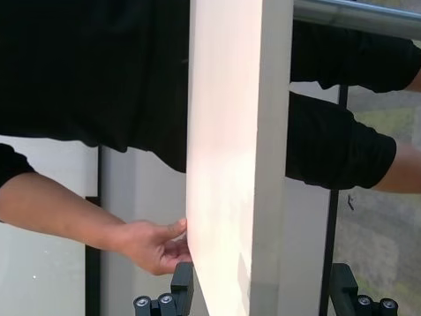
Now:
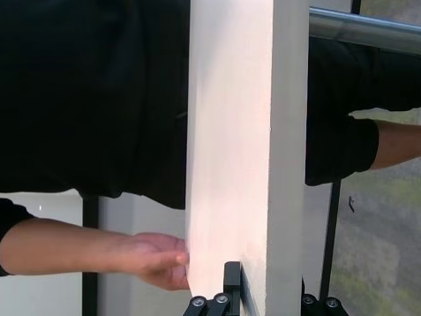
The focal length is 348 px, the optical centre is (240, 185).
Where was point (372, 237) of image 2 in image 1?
[371, 234]
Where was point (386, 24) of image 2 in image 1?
[378, 9]
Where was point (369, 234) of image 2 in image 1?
[368, 231]
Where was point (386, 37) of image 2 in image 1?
[378, 22]
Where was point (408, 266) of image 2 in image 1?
[407, 261]
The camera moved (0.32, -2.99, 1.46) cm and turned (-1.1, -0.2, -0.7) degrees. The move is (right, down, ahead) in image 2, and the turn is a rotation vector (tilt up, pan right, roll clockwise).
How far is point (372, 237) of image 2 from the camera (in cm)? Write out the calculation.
In image 1: (371, 234)
Lens distortion: small
Corrected for the turn = (371, 234) rotated by (1.1, 0.2, 0.7) degrees = (371, 229)
Parallax in y = 229 - 237 = -8 px, too small to triangulate
Depth by eye ≈ 130.9 cm
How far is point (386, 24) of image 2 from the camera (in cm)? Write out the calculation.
In image 1: (378, 9)
Lens distortion: small
Corrected for the turn = (378, 9) rotated by (1.1, 0.2, 0.7) degrees = (383, 2)
Parallax in y = 2 - 24 = -22 px
Pixels from centre = 2 - 185 = -183 px
Depth = (focal length × move down - pixels from centre × move ahead) / parallax = (348 × (-2.99) - (-183) × 1.46) / (-22) = (-1040.52 - (-267.18)) / (-22) = -773.34 / (-22) = 35.2 cm
